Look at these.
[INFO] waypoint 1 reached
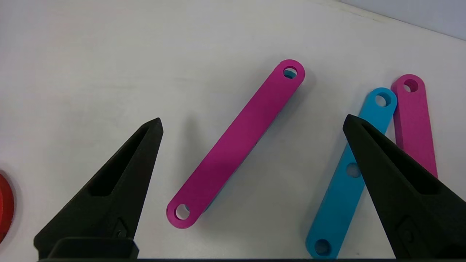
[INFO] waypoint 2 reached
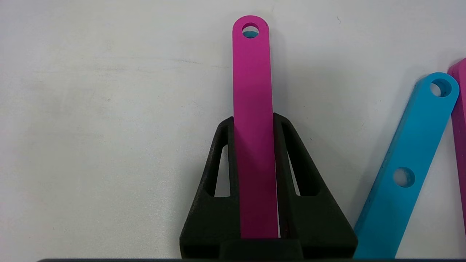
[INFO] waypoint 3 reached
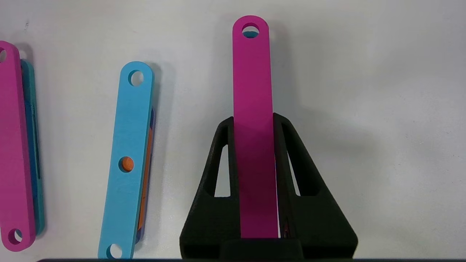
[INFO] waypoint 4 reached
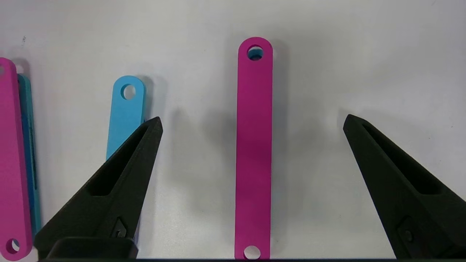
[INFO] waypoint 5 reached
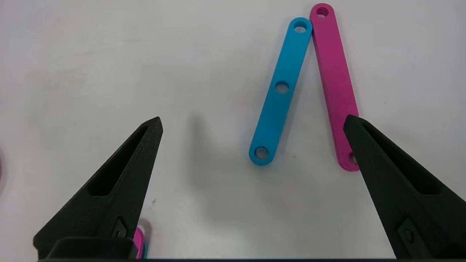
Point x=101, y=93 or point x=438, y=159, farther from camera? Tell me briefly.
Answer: Point x=101, y=93.
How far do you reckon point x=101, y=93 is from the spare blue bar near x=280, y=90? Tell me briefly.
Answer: Approximately 0.145 m.
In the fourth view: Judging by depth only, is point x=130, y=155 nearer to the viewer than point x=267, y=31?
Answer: Yes.
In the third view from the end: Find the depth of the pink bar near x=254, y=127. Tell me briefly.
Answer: 0.120 m or so.
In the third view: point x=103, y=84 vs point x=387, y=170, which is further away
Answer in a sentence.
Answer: Point x=103, y=84 is deeper.
